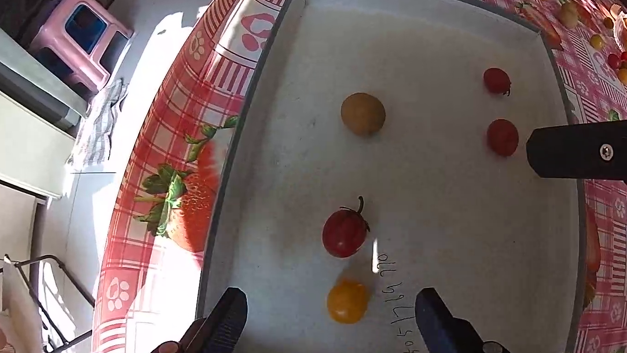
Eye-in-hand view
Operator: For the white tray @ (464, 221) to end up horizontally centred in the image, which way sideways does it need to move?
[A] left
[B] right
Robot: A
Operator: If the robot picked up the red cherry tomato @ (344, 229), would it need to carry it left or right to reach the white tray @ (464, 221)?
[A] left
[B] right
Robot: B
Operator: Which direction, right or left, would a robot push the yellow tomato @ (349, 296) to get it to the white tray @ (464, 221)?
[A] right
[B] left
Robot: A
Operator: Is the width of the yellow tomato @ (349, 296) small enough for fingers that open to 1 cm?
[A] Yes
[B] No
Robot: B
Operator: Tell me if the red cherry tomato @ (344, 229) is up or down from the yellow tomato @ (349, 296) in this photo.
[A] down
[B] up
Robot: B
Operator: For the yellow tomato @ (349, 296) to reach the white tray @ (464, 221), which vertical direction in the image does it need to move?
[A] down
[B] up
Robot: B
